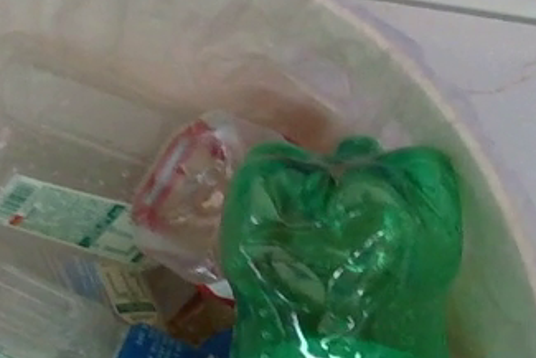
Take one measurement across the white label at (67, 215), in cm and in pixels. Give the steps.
Real size ≈ 2.1 cm
Edges: (60, 242), (74, 190)
Apparent size = sqrt((74 - 60)^2 + (242 - 190)^2) = 54 px
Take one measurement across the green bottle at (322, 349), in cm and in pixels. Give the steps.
Real size ≈ 5.4 cm
Edges: (231, 349), (447, 349)
Apparent size = 447 - 231 = 216 px
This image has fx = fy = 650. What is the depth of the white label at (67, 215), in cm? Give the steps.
Distance from the camera = focal length * real size / apparent size = 650 * 2.1 / 54 = 25.3 cm
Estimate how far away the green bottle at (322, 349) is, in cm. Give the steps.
Distance from the camera = focal length * real size / apparent size = 650 * 5.4 / 216 = 16.3 cm
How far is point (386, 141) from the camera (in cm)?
18.9
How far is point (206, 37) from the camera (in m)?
0.22
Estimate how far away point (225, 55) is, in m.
0.22
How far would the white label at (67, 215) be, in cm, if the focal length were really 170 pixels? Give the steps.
Distance from the camera = focal length * real size / apparent size = 170 * 2.1 / 54 = 6.6 cm
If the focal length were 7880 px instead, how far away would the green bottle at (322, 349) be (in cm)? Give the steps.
Distance from the camera = focal length * real size / apparent size = 7880 * 5.4 / 216 = 197.0 cm
